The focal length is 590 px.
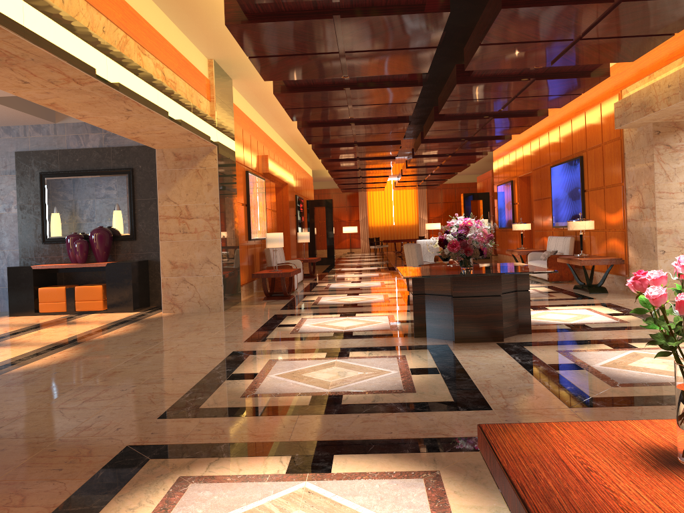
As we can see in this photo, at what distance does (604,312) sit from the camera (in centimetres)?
805

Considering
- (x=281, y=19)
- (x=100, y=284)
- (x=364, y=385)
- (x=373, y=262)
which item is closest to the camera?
(x=364, y=385)

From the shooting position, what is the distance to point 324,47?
21.5ft

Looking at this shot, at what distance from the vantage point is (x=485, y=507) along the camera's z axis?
260cm

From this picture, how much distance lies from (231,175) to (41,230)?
12.2 ft

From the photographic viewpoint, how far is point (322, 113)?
1013 cm

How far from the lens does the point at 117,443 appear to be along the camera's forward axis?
361 cm

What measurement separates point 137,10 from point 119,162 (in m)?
4.67

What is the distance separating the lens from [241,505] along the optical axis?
8.92 ft

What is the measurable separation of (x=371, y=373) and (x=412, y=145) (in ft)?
53.5

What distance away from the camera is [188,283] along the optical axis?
387 inches

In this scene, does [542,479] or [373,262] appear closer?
[542,479]

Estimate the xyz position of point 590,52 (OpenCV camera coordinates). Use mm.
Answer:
(2998, -2180, 7151)

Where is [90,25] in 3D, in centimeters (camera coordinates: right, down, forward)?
(-237, -195, 558)

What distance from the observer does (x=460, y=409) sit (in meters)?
4.02

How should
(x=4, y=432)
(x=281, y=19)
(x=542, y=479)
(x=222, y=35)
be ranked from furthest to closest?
(x=222, y=35) → (x=281, y=19) → (x=4, y=432) → (x=542, y=479)

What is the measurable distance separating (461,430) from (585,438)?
176 centimetres

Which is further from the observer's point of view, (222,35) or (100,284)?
(100,284)

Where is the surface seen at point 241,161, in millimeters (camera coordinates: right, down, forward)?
(-2019, -1423, 11887)

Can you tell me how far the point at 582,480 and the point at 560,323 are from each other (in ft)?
19.8

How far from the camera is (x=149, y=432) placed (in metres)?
3.80

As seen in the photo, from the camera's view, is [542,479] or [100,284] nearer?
[542,479]

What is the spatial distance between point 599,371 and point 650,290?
3627 millimetres
